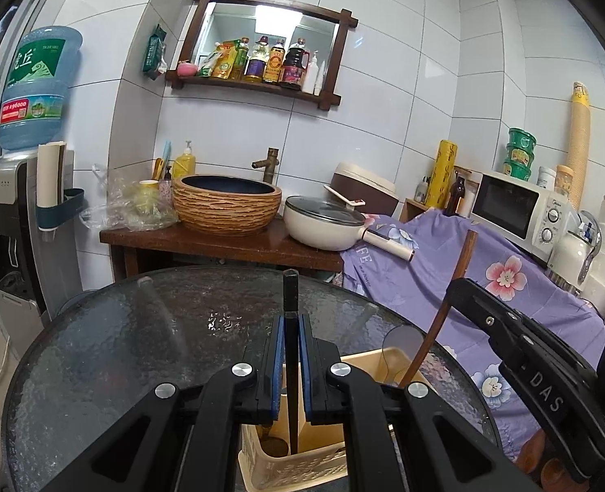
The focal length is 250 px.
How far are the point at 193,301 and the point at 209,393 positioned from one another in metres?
0.419

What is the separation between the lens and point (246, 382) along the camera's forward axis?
0.234 ft

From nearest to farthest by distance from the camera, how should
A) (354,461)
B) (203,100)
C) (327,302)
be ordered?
(354,461), (327,302), (203,100)

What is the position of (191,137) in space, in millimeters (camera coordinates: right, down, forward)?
(-482, -482, 949)

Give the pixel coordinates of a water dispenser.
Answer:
[12,187]

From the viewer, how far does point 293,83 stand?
2.766 feet

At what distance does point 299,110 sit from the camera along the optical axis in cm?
100.3

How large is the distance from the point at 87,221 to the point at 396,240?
1.007 m

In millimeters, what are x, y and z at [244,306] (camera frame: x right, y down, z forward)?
(-112, 117, 465)

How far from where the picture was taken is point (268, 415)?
0.207 feet

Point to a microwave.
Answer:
(517, 211)

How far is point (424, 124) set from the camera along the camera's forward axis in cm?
112.0

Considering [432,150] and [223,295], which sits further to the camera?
[432,150]

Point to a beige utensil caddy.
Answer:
[293, 472]

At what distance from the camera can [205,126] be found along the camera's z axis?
947 mm

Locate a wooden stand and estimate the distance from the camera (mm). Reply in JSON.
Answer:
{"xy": [220, 244], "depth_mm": 698}

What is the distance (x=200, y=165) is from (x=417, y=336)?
3.544 feet

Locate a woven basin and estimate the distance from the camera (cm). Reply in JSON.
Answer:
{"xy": [226, 203], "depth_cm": 67.9}

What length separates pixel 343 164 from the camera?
99.8cm

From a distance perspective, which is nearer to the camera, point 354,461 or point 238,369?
point 354,461

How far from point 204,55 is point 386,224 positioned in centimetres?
106.5

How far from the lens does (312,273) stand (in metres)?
0.810

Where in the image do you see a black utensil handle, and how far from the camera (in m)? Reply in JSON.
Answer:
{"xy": [291, 293], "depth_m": 0.112}
